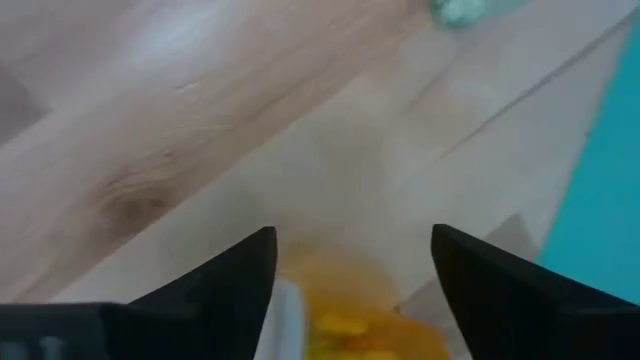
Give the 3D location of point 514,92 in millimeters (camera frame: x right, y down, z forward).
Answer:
(77, -37, 129)

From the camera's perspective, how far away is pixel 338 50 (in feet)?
0.363

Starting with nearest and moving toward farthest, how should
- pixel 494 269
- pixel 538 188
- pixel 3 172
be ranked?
pixel 494 269 → pixel 3 172 → pixel 538 188

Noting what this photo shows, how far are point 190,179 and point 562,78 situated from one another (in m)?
0.152

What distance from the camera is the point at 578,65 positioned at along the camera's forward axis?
0.133 metres

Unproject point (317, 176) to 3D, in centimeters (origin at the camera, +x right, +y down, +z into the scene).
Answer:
(-0.2, -0.2, 11.9)

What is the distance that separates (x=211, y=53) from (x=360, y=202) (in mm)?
73

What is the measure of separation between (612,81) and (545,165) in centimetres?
4.5

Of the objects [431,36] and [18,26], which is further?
[431,36]

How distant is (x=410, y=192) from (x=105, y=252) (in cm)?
11.2

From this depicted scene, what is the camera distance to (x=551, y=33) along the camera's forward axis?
5.00 inches

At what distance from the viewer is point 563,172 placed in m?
0.143

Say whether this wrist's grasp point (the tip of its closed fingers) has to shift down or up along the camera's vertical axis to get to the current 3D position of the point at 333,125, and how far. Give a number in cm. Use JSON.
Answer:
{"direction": "up", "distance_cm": 4.0}

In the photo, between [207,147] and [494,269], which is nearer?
[494,269]

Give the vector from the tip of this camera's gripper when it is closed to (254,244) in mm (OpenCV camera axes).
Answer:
(-29, -2, -20)

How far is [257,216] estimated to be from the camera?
118mm

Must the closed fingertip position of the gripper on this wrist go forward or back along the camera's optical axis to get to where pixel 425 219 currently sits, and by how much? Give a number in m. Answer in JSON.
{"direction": "forward", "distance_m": 0.024}

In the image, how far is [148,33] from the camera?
97 millimetres

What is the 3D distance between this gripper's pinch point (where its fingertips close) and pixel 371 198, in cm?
2.3

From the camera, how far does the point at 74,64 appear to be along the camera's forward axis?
95 mm

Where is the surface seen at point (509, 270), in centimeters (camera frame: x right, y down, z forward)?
(4.1, 1.9, 7.0)

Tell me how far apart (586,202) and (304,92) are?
14.1cm

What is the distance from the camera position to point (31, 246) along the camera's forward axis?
104 millimetres

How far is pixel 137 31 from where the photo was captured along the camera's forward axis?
0.317ft

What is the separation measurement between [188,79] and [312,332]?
0.106 meters

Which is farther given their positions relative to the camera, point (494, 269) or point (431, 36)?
point (431, 36)

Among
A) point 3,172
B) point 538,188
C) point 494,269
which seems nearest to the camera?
point 494,269
